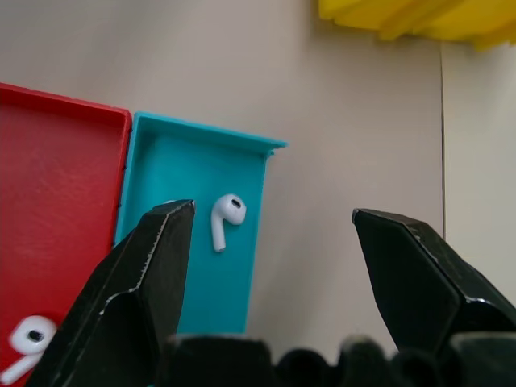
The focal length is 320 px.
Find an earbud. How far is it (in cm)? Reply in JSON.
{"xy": [230, 207], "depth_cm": 16.5}
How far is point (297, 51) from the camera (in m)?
0.19
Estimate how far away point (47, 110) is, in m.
0.14
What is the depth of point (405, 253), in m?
0.07
